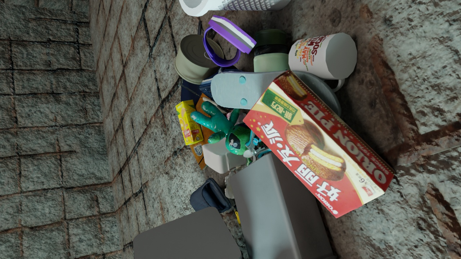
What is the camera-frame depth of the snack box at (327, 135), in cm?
54.8
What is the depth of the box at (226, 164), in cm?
84.6
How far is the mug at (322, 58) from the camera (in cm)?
58.1
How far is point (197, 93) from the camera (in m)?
0.883
